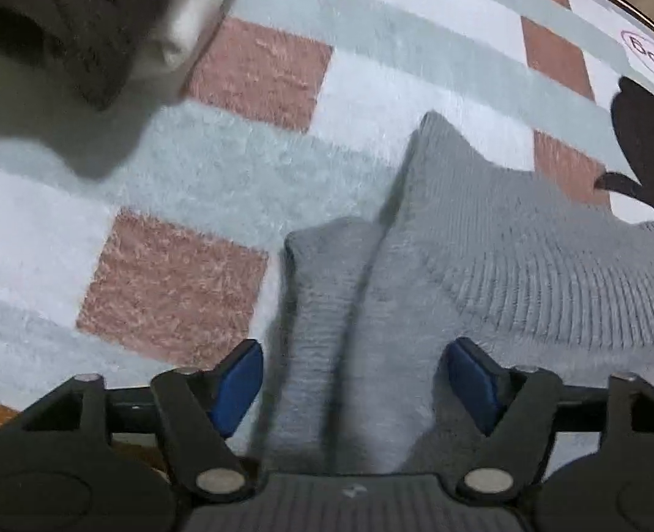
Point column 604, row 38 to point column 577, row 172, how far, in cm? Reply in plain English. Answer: The distance is about 22.0 cm.
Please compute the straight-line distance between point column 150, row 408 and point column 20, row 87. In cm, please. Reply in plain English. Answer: It comes to 20.1 cm.
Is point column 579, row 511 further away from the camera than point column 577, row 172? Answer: No.
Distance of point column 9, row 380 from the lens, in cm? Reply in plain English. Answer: 15.0 cm, roughly.
